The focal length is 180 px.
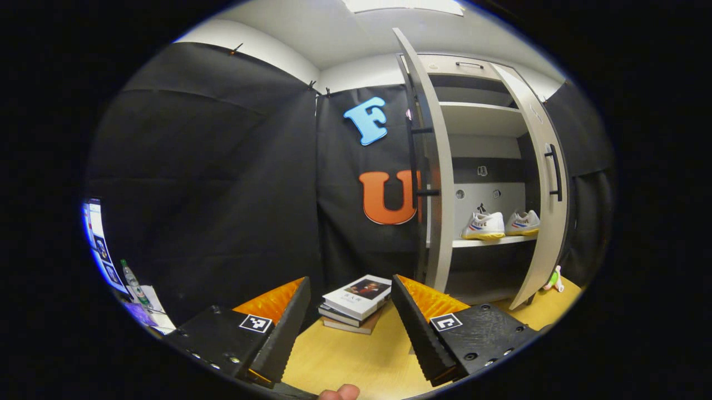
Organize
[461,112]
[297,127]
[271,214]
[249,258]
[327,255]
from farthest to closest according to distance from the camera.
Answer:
[327,255] > [297,127] > [271,214] > [249,258] > [461,112]

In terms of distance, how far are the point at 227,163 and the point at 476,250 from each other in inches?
39.49

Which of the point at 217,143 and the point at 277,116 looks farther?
the point at 277,116

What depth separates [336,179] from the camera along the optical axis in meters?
0.937

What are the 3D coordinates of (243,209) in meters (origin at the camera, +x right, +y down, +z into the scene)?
(-0.409, 0.035, 0.562)

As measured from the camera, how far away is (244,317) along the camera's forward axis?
0.205 ft

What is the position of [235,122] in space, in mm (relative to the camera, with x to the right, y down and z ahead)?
(-452, -341, 499)

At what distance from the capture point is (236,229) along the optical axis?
53.0 centimetres

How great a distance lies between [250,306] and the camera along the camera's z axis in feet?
0.263

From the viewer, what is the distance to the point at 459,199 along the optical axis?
62.5 cm

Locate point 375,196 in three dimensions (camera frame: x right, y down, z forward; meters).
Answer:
(0.102, -0.028, 0.870)

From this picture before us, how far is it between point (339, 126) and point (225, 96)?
0.675 meters

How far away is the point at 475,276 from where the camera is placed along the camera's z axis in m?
0.521

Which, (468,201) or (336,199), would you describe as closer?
(468,201)

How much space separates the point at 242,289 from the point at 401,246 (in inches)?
29.15

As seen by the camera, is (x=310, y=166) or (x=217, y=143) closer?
(x=217, y=143)

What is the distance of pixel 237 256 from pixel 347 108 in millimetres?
1060

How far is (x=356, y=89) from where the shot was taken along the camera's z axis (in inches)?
37.41

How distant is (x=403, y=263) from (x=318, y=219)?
0.520 m

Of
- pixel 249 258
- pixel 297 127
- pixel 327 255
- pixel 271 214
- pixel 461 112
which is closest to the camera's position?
pixel 461 112

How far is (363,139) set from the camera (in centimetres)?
92.4

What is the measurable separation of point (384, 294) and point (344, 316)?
171 mm

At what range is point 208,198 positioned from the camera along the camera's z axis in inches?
17.30
